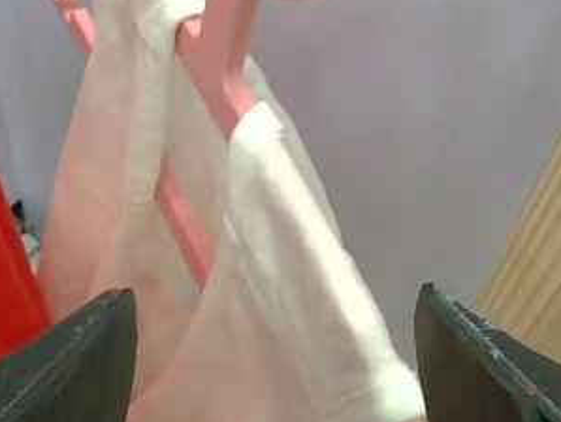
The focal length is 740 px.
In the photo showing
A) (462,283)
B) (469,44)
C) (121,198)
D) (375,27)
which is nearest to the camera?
(121,198)

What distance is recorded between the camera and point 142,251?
29.6 cm

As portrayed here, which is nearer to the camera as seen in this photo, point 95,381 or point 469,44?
point 95,381

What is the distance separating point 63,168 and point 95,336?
8.90 inches

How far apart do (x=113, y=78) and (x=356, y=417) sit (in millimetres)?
155

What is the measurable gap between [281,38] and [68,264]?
179 mm

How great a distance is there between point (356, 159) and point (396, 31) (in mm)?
93

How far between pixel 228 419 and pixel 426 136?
0.672ft

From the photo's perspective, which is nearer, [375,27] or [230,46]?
[230,46]

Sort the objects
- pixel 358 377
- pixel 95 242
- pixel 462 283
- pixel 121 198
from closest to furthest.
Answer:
pixel 358 377
pixel 121 198
pixel 95 242
pixel 462 283

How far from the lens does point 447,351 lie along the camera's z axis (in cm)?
12.0

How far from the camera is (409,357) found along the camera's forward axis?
1.735ft

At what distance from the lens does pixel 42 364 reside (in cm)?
10.1

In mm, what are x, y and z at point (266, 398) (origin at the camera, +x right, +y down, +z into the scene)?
(-5, 59, 234)

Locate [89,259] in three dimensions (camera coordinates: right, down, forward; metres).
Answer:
(-0.087, 0.022, 0.337)

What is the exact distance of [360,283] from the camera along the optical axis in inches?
7.03

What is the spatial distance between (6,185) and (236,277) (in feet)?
2.00

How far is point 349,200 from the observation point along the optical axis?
0.47m

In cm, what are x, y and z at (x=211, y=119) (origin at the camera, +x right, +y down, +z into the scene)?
(-2.0, -2.6, 21.3)

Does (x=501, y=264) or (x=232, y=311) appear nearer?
(x=232, y=311)

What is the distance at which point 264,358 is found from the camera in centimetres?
22.4

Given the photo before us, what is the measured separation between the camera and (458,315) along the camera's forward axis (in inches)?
4.92

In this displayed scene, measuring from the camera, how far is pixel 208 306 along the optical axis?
0.24m
